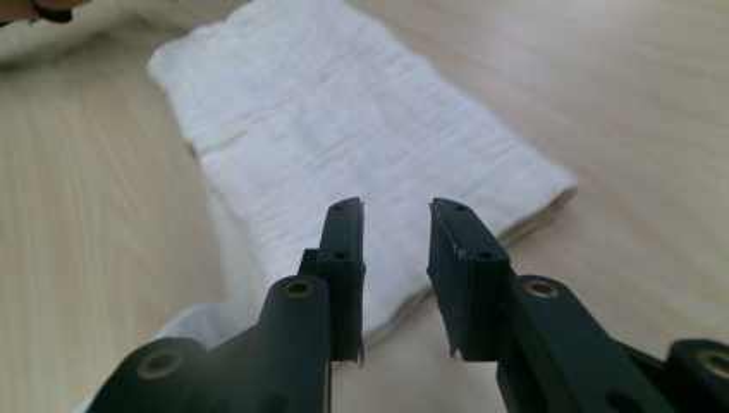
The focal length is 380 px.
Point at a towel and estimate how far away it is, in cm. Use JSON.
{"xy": [344, 110], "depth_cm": 21.1}
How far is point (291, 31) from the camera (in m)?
0.28
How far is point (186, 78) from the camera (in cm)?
27.2
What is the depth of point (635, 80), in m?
0.19
